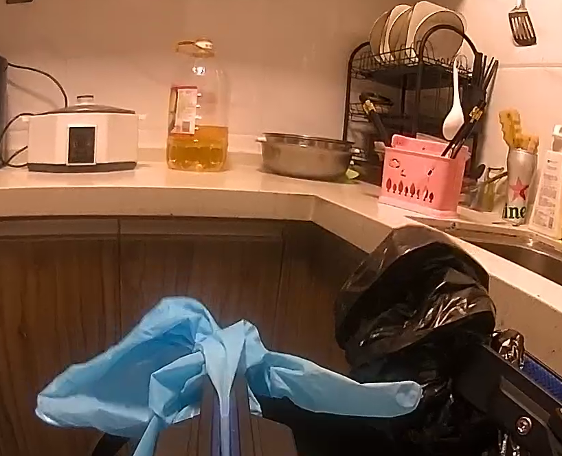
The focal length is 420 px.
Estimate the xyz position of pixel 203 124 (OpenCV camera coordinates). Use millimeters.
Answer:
(-183, -254, 1002)

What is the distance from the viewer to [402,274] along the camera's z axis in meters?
0.13

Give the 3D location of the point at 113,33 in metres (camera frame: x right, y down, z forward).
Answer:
(-0.457, -0.577, 1.064)

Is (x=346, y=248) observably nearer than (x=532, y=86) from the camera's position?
Yes

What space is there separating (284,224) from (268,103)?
62.5cm

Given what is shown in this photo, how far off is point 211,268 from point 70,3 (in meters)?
0.91

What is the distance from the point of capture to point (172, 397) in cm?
12.0

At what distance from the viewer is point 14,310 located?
0.63 metres

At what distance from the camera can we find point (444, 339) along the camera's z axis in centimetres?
12.4

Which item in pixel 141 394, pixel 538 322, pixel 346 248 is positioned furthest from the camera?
pixel 346 248

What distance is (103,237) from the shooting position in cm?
66.6

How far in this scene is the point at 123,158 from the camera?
0.91 m

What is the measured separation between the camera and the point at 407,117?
1.13 m

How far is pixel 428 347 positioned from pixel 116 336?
2.267 feet

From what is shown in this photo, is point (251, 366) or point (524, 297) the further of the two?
point (524, 297)

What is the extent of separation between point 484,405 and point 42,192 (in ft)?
2.19

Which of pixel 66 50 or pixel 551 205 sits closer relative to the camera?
pixel 551 205

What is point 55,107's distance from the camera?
3.400 feet

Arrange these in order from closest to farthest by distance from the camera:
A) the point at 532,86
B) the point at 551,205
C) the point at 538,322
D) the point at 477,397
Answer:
the point at 477,397 < the point at 538,322 < the point at 551,205 < the point at 532,86

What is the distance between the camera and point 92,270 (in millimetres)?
668

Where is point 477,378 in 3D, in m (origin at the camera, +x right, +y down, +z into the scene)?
(0.065, 0.046, 0.121)

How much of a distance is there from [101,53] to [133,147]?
37.9 centimetres

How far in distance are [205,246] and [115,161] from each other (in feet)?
1.09
